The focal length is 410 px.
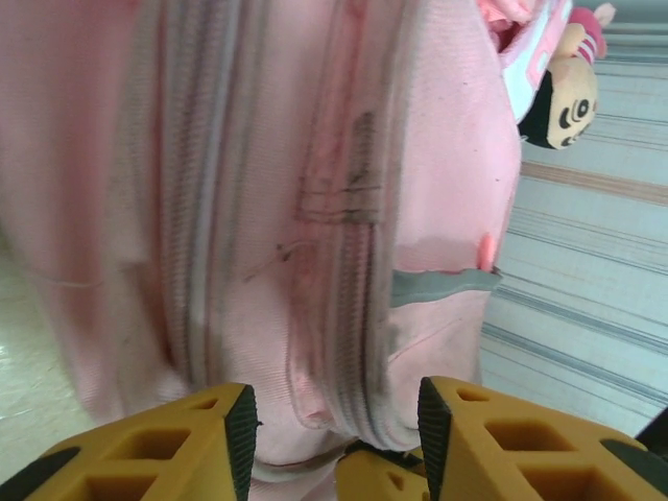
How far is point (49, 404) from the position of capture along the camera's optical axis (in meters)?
0.141

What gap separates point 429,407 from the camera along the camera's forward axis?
0.084m

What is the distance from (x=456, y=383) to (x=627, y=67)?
0.845 meters

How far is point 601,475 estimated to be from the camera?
55 millimetres

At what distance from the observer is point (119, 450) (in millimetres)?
65

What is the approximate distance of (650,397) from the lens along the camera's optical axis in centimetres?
59.7

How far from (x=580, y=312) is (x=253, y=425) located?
0.711m

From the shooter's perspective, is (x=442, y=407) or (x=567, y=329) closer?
(x=442, y=407)

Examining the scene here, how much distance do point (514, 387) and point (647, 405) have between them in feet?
0.595

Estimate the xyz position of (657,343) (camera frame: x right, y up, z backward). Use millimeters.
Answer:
(488, -139, -605)

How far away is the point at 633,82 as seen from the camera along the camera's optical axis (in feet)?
2.243

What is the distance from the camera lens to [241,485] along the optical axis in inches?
3.24

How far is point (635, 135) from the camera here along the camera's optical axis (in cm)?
66.8

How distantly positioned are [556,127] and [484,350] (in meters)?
0.390

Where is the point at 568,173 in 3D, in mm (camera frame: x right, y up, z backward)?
(414, 134, -707)

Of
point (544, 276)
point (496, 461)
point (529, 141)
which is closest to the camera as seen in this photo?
point (496, 461)

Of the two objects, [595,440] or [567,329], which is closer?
[595,440]

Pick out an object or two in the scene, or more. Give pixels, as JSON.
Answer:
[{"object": "bag", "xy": [451, 167]}]
